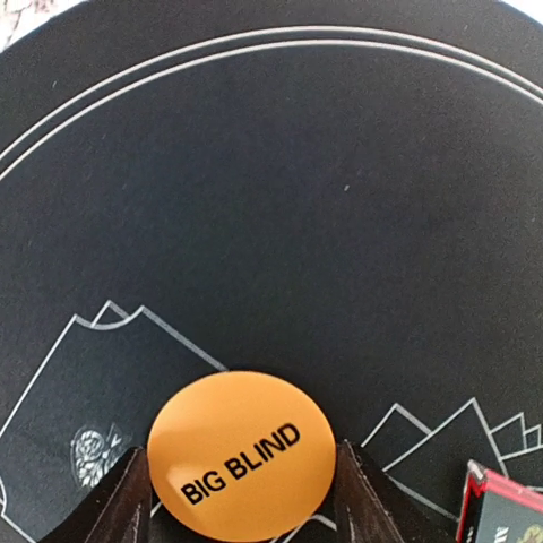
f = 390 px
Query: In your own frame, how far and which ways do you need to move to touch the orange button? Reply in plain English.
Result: 0.0 in left, 0.3 in up and 0.1 in forward in the gripper frame.
